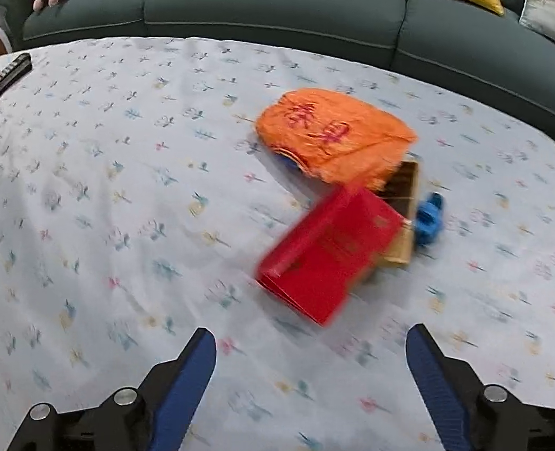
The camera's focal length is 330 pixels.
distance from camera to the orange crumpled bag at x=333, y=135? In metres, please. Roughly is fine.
around 0.25 m
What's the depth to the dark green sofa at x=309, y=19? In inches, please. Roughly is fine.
around 26 in
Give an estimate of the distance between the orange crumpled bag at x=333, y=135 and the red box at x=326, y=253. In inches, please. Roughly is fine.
around 4 in
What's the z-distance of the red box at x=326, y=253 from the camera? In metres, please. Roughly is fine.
around 0.20 m
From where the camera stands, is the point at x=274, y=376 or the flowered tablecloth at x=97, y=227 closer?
the point at x=274, y=376
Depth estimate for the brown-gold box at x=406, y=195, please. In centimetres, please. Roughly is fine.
around 22 cm
